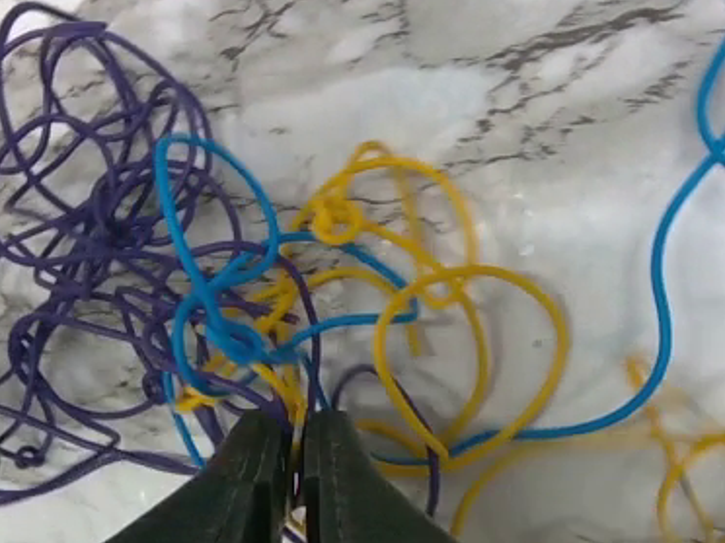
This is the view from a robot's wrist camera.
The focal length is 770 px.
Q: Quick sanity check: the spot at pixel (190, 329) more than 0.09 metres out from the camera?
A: yes
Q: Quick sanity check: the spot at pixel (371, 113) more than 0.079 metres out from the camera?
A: yes
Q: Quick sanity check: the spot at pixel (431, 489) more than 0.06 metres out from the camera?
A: yes
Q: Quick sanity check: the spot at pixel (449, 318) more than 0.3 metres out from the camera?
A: no
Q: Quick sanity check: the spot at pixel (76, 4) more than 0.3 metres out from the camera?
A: no
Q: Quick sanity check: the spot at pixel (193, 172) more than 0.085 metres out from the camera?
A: yes
